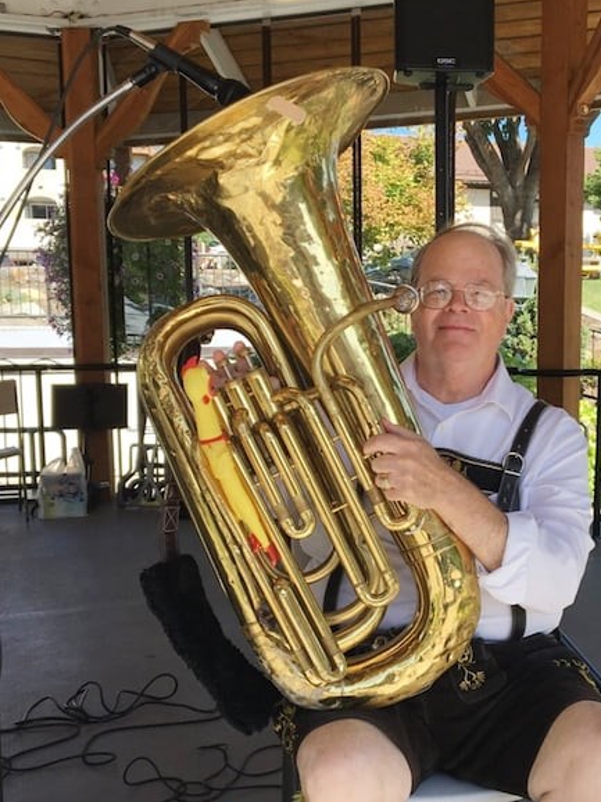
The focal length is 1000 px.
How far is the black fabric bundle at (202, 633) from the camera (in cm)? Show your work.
Edges: (156, 562), (262, 730)
Physical size parallel to the image plane ≈ 35.3 cm
Size in the image = √((262 - 156)² + (730 - 562)²) = 199 px
Depth = focal length × physical size / size in the image = 1000 × 35.3 / 199 = 177.4 cm
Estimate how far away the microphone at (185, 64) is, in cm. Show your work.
Edges: (105, 31), (242, 100)
Physical size parallel to the image plane ≈ 25.1 cm
Size in the image = √((242 - 105)² + (100 - 31)²) = 153 px
Depth = focal length × physical size / size in the image = 1000 × 25.1 / 153 = 164.1 cm
